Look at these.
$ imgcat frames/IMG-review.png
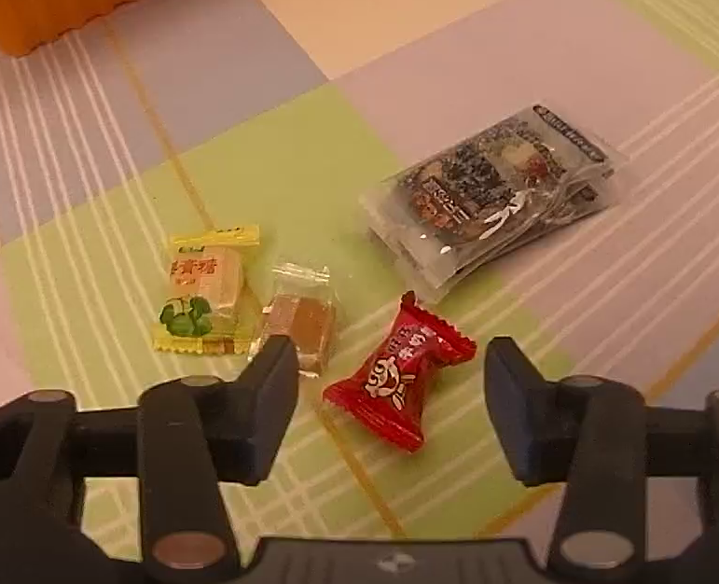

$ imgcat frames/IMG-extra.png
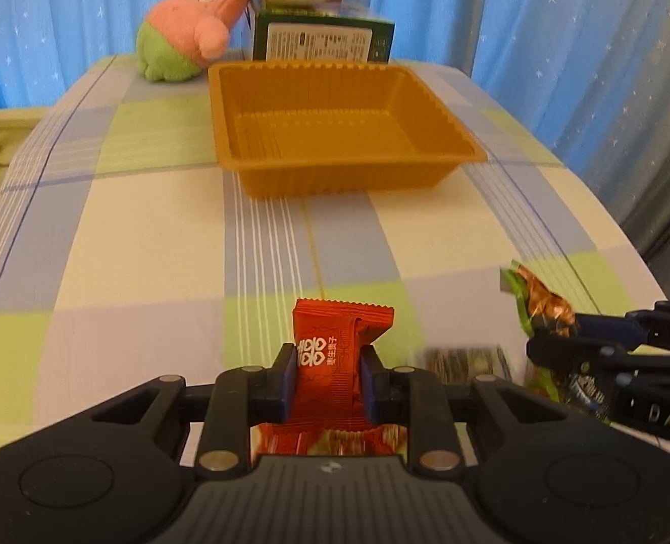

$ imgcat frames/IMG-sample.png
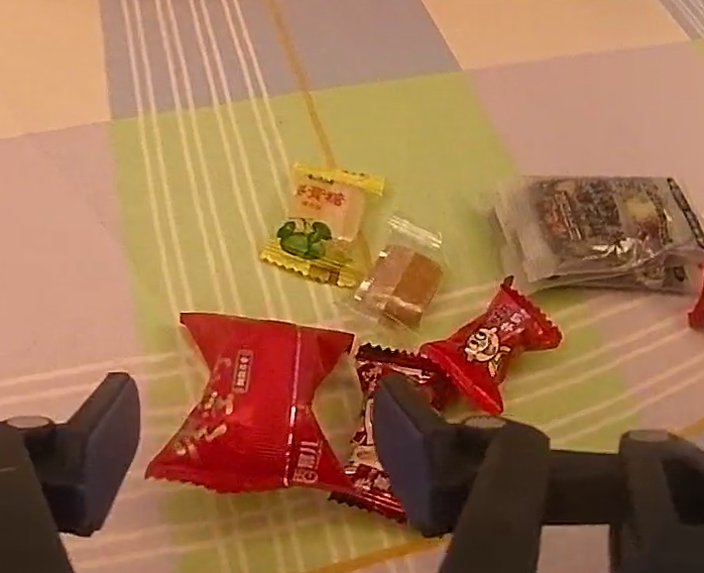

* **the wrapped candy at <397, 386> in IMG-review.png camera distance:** 18.4 centimeters
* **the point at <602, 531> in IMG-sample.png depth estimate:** 20.8 centimeters
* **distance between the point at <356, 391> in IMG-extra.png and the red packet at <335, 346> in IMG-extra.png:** 2.0 centimeters
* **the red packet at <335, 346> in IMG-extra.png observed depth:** 14.4 centimeters
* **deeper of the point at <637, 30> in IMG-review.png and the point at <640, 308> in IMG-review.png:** the point at <637, 30> in IMG-review.png
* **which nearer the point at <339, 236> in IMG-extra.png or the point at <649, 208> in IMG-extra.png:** the point at <339, 236> in IMG-extra.png
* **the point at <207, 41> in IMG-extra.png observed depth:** 43.1 centimeters
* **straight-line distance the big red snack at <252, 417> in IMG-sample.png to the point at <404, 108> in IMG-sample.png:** 15.5 centimeters
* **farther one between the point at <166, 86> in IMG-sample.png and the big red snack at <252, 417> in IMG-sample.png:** the point at <166, 86> in IMG-sample.png
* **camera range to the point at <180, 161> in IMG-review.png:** 25.3 centimeters
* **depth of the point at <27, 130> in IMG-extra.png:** 73.8 centimeters
